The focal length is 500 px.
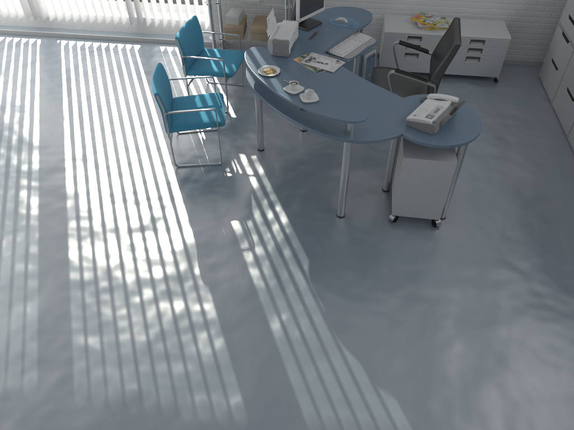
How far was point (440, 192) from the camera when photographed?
3469 millimetres

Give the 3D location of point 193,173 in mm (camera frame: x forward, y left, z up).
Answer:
(4143, 782, 343)

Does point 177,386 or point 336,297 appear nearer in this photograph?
point 177,386

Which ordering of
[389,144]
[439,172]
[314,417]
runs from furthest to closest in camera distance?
[389,144]
[439,172]
[314,417]

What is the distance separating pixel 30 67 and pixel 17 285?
10.4 ft

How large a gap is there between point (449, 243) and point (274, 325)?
1418mm

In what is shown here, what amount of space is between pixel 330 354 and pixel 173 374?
0.92 m

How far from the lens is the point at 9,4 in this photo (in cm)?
592

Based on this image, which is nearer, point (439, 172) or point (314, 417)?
point (314, 417)

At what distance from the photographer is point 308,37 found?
426 centimetres

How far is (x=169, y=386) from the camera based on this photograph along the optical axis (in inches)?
110

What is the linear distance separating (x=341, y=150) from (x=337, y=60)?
787mm

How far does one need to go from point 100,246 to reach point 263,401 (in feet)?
5.47

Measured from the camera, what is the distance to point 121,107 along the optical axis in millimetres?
4878

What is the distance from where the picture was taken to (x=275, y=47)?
13.0ft

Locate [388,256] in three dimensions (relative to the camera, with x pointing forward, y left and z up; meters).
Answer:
(3.49, -0.71, -0.29)

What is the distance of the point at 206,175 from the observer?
13.5 feet

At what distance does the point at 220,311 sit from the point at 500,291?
6.01ft

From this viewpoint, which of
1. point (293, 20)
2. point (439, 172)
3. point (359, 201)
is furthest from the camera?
point (293, 20)

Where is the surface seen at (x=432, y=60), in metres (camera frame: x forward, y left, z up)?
(4.24, -1.24, 1.32)

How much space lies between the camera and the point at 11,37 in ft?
19.7

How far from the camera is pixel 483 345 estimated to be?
2.98 metres

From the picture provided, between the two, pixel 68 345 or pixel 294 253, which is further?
pixel 294 253
